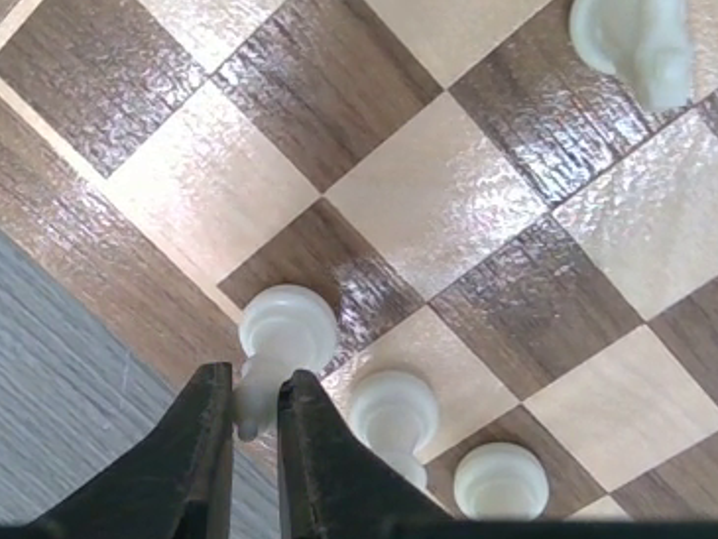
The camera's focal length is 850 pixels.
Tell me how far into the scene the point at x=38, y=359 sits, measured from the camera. 212 millimeters
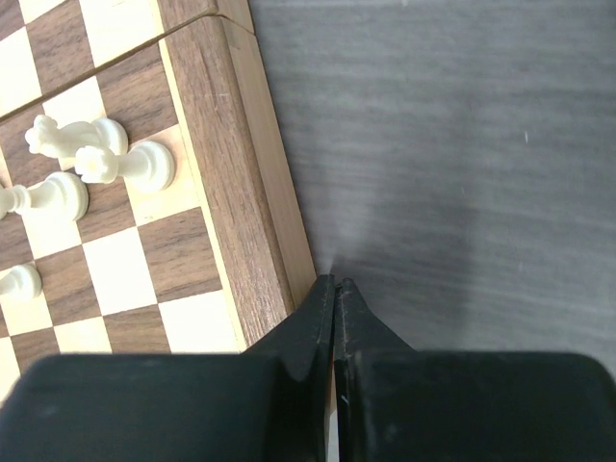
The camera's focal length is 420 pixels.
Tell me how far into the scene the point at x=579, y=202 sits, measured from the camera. 119 millimeters
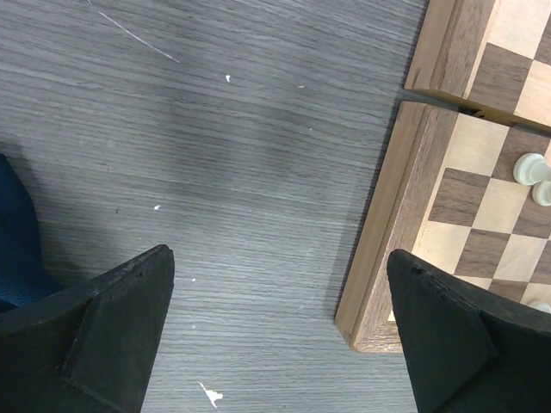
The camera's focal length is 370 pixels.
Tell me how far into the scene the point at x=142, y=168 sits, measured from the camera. 182 millimeters
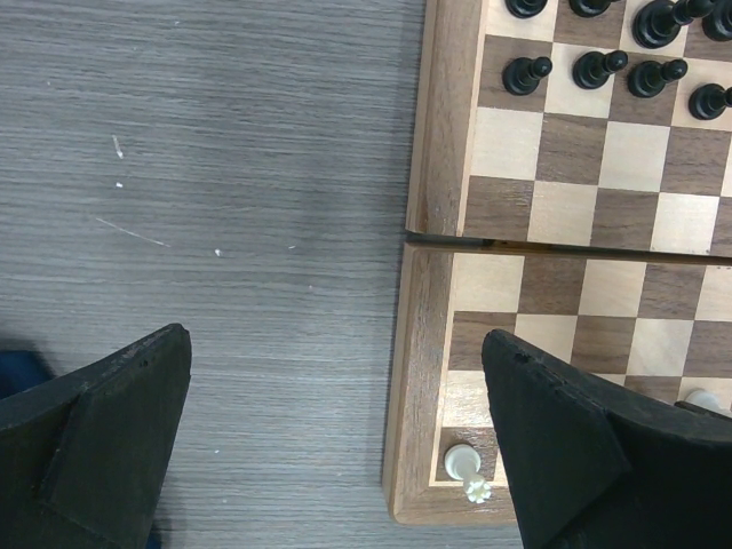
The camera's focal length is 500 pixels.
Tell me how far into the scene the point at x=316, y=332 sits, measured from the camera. 255 millimeters
